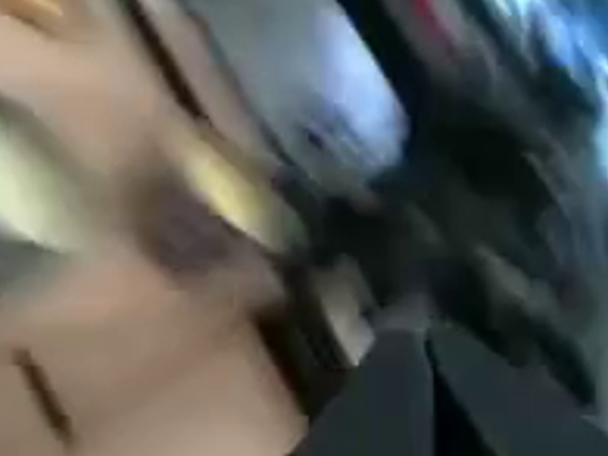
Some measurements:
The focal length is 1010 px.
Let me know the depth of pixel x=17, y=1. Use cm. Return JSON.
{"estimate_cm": 41.1}

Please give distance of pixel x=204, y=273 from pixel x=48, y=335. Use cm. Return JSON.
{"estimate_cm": 8.7}

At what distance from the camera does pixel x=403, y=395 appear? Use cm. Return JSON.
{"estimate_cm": 8.8}

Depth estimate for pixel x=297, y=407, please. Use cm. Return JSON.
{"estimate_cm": 74.7}

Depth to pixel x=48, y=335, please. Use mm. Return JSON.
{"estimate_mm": 318}

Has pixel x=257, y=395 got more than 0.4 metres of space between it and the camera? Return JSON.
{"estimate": true}

